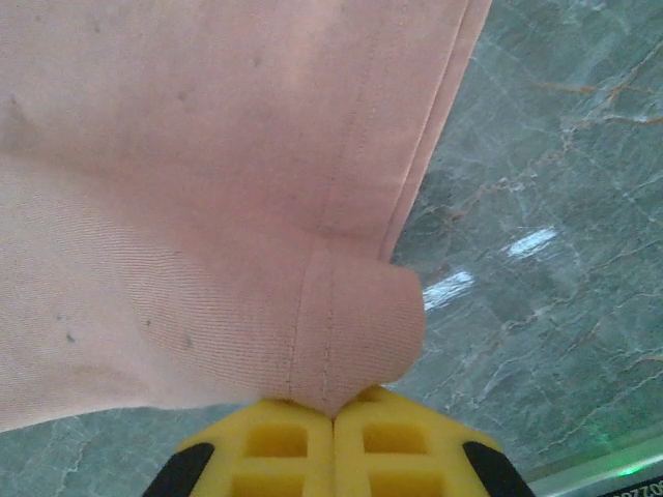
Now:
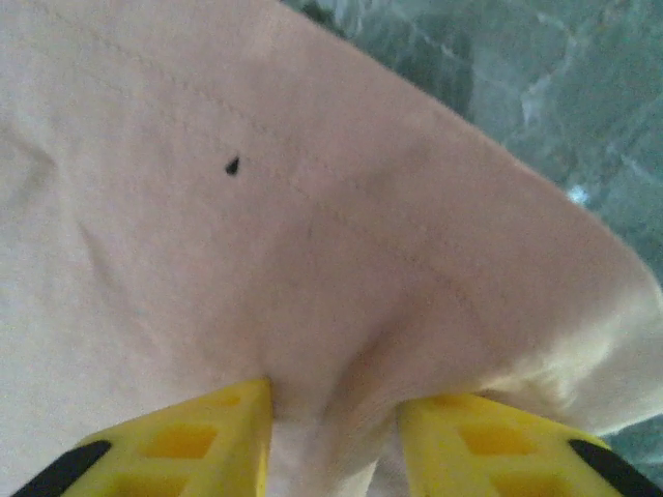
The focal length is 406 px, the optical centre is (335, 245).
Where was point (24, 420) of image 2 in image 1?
out of view
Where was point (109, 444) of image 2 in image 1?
on the gripper
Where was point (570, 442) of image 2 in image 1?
on the gripper
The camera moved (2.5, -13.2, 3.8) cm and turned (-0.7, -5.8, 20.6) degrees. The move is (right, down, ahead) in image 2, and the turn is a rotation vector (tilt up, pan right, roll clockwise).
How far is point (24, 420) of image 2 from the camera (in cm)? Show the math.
Same point in image 1: out of view, so can't triangulate
Estimated depth ≈ 10.9 cm
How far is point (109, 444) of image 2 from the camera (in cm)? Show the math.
Same point in image 1: it moves with the camera, so can't triangulate
Estimated depth ≈ 6.4 cm
